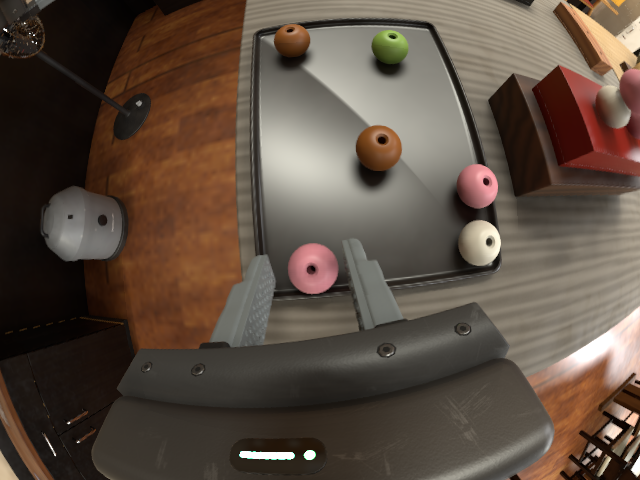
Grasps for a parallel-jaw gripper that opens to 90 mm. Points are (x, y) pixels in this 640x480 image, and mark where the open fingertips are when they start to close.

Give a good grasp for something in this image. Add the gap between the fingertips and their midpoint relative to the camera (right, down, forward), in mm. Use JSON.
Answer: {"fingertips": [[342, 140], [408, 170]], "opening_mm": 54, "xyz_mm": [40, -62, 173]}

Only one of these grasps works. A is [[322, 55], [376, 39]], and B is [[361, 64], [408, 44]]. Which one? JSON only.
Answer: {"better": "B", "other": "slips"}

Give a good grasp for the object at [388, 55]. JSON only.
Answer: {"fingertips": [[358, 47], [416, 64]]}

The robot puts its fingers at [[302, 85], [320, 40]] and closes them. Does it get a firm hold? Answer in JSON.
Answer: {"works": false, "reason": "slips"}

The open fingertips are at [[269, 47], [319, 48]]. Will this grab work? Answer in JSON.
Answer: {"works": true}

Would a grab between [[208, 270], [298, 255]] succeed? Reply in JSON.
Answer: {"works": false, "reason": "finger_hits_object"}

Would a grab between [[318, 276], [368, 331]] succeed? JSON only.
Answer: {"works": false, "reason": "finger_hits_object"}

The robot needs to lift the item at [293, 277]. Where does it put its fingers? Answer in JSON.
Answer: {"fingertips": [[288, 237], [340, 295]]}

